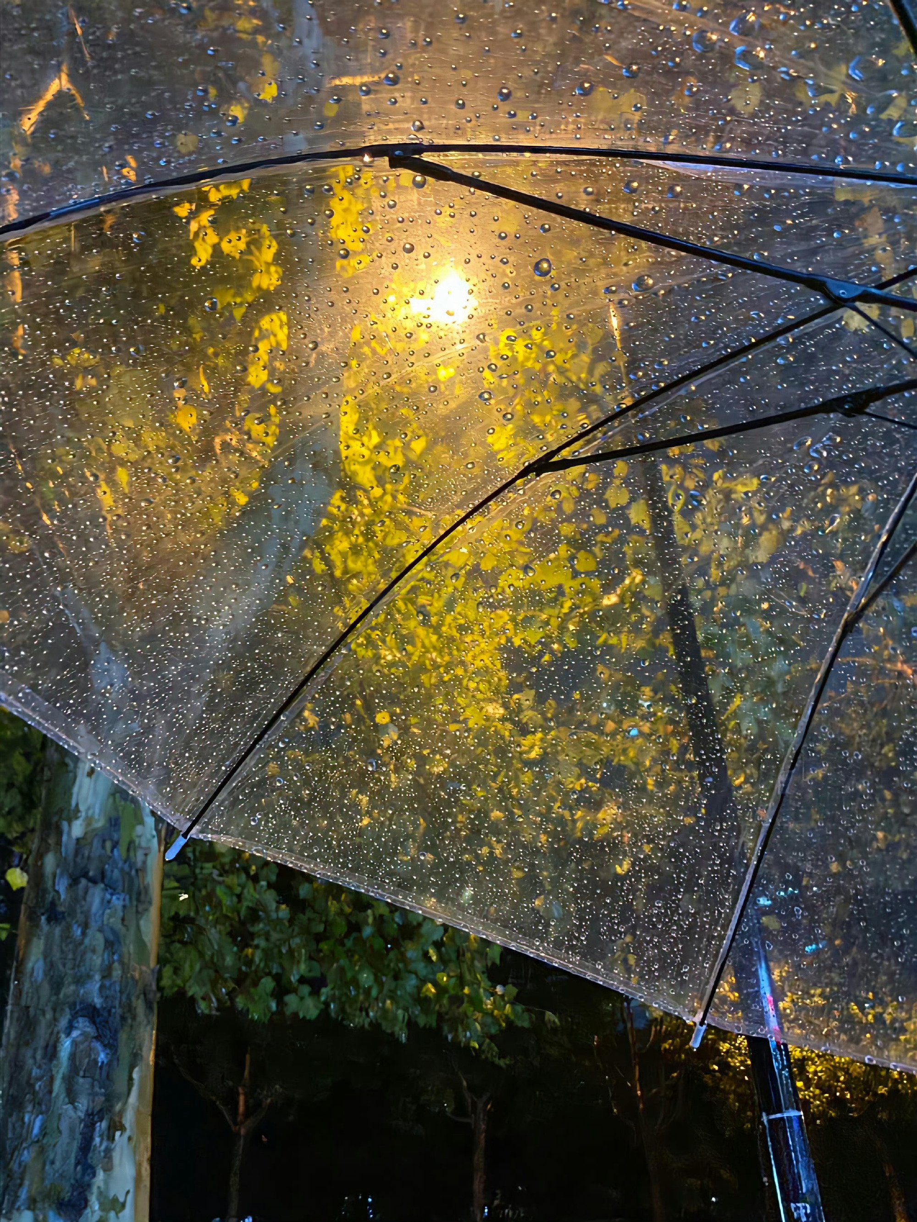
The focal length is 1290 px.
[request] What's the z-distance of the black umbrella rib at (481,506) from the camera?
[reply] about 24.8 in
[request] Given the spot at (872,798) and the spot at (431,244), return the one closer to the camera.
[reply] the spot at (431,244)
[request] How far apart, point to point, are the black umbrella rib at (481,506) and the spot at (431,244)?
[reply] about 5.0 in
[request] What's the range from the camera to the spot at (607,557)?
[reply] about 25.2 in
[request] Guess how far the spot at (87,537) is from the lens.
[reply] about 23.0 in
